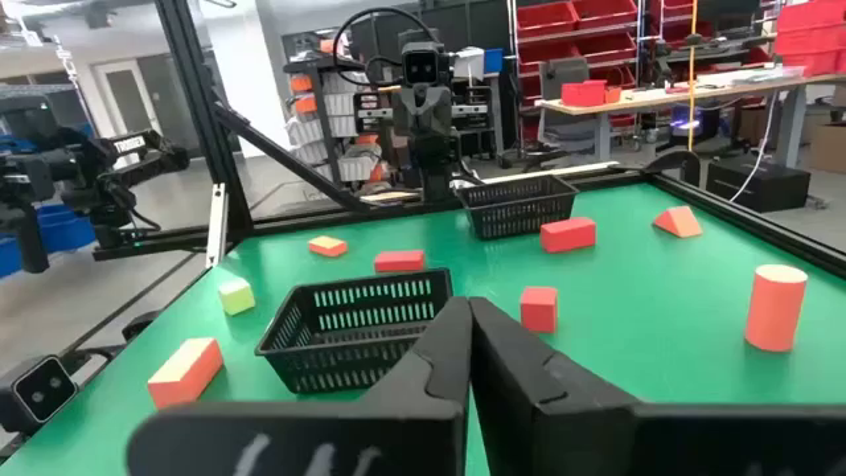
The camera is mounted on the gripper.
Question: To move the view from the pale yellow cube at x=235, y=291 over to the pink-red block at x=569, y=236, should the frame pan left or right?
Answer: right

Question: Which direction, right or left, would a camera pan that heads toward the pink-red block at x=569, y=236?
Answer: right

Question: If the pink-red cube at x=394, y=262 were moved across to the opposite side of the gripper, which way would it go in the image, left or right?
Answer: right

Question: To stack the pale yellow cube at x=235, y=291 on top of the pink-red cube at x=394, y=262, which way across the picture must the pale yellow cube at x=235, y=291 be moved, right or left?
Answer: right

